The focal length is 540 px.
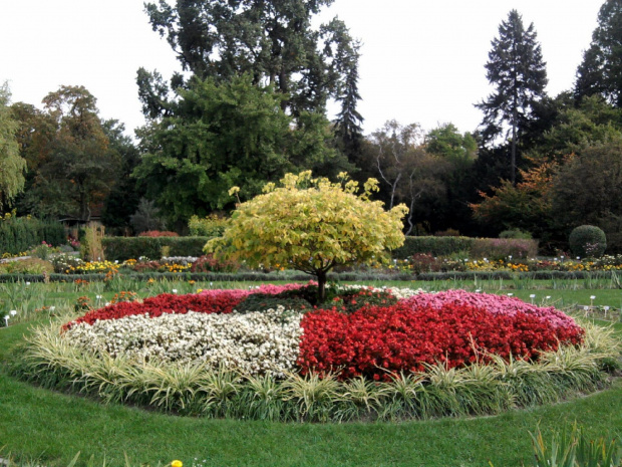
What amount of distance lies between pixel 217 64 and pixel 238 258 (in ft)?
80.8

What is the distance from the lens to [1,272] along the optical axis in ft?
47.5

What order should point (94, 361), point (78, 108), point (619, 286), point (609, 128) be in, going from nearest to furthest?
point (94, 361) → point (619, 286) → point (609, 128) → point (78, 108)

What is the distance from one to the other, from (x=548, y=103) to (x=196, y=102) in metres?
18.9

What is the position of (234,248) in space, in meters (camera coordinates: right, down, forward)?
(-0.94, 0.19, 6.70)

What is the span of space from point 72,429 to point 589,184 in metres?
19.5

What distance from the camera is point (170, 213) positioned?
28047 mm

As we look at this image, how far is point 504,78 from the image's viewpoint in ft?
98.1

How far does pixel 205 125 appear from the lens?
85.9 ft

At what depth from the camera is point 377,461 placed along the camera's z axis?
141 inches

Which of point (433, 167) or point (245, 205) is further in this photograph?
point (433, 167)

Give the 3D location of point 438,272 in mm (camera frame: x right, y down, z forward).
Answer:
(3233, 989, 13773)

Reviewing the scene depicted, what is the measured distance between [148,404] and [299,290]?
310 cm

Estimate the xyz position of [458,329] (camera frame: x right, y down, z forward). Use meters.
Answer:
(1.52, 0.99, 5.60)

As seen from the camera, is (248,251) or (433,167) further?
(433,167)

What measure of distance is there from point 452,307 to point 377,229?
1338 mm

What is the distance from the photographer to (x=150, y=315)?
6.75m

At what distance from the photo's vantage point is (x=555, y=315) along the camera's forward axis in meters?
6.43

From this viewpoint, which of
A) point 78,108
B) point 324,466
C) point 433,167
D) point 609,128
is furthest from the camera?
point 78,108

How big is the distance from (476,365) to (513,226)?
21.9 m

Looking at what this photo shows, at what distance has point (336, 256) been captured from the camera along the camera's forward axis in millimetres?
6309

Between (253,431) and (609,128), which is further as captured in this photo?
(609,128)

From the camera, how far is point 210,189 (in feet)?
87.4
